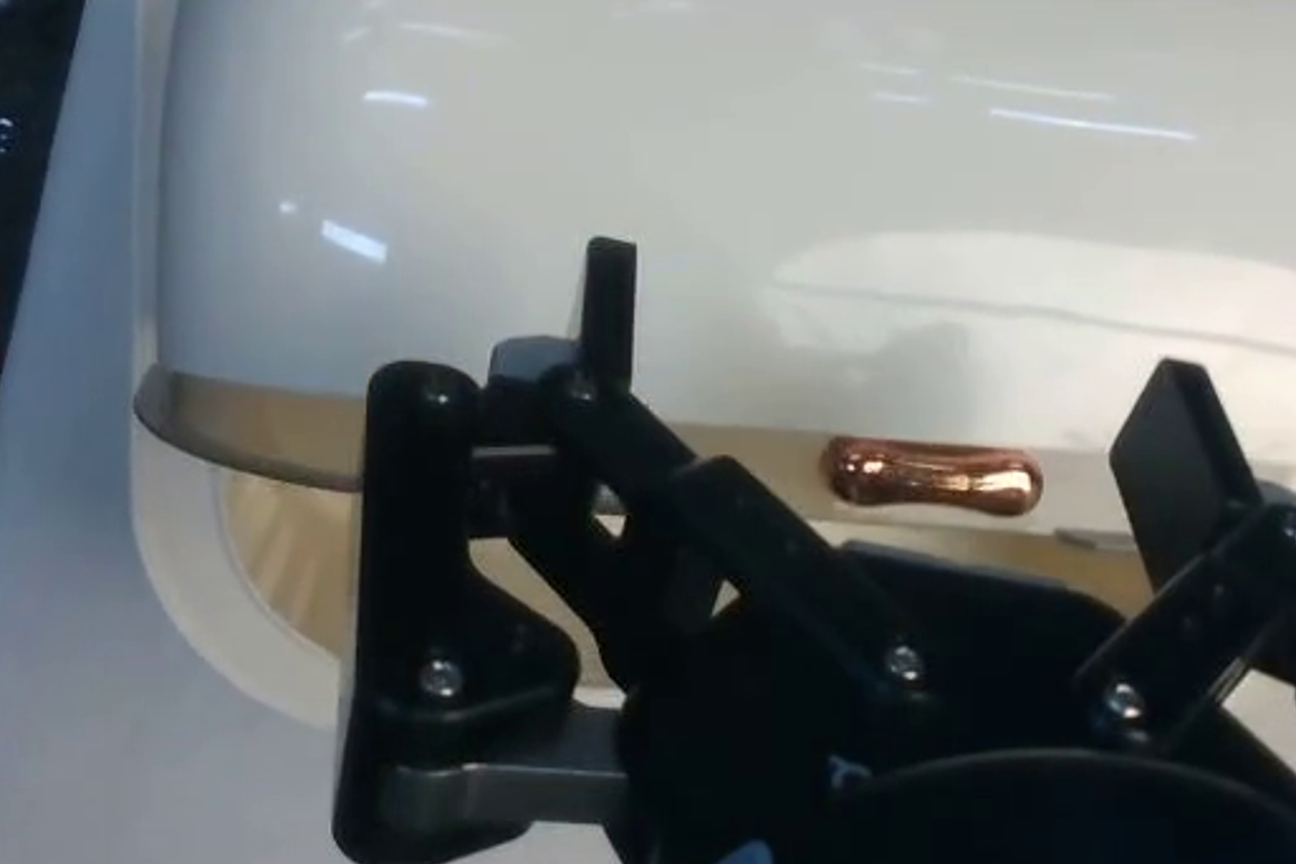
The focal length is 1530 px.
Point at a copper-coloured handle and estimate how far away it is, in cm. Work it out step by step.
Pixel: (865, 471)
Edges: (824, 469), (1041, 485)
Size in the image = √((1041 - 824)² + (485 - 469)²) = 218 px
Actual size ≈ 4.4 cm
Depth = focal length · actual size / size in the image = 1530 · 4.4 / 218 = 30.9 cm
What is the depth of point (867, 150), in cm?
29.9
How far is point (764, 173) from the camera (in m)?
0.297
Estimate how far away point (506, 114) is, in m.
0.295
